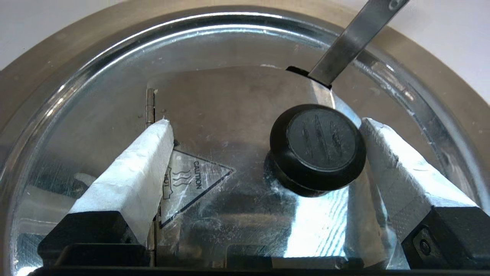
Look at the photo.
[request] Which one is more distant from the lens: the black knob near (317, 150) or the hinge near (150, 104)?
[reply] hinge
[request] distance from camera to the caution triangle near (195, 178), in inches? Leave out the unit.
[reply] 4.9
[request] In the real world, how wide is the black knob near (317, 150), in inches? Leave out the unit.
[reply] 1.6
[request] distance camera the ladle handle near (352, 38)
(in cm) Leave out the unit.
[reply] 14.0
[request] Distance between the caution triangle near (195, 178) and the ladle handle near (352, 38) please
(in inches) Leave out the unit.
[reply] 4.6
